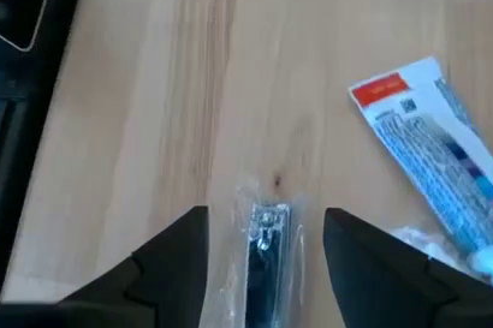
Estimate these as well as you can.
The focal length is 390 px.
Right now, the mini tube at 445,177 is 7.1 centimeters from the gripper tips.
